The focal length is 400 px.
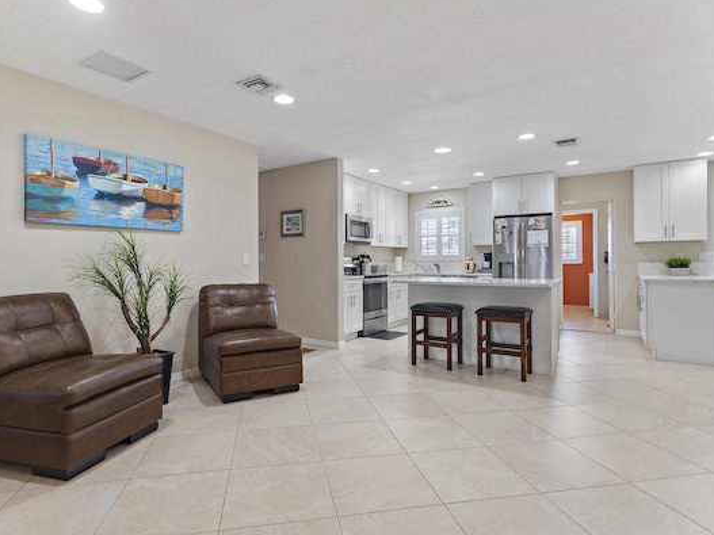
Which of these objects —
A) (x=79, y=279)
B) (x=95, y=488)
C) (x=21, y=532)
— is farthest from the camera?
(x=79, y=279)

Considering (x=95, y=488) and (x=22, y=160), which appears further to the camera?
(x=22, y=160)

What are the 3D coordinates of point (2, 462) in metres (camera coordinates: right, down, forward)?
(-2.04, 1.12, 2.27)

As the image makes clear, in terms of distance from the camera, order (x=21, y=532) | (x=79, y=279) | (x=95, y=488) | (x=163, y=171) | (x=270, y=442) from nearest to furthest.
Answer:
1. (x=21, y=532)
2. (x=95, y=488)
3. (x=270, y=442)
4. (x=79, y=279)
5. (x=163, y=171)

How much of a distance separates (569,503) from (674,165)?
5.56 meters

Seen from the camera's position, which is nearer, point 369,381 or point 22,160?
point 22,160

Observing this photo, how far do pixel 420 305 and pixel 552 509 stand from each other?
8.77 feet

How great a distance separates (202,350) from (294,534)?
7.63ft

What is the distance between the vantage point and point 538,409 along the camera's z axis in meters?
3.13

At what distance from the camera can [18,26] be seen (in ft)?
7.36

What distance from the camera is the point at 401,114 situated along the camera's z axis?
3.73m

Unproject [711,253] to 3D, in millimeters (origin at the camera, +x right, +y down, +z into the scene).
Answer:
(4817, -190, 5684)

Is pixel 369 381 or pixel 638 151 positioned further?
pixel 638 151

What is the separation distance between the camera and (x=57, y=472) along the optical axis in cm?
208

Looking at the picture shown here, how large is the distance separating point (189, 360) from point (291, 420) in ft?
5.34

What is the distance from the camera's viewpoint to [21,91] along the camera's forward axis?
9.07ft

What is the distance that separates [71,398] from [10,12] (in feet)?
6.94

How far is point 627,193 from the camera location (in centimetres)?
620

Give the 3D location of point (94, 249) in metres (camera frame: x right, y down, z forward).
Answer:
(-2.13, -0.14, 3.19)

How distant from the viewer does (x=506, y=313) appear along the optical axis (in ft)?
12.9

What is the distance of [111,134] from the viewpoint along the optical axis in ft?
10.8

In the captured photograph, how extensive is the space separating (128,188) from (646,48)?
3.94m

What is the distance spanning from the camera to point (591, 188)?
6.43 meters
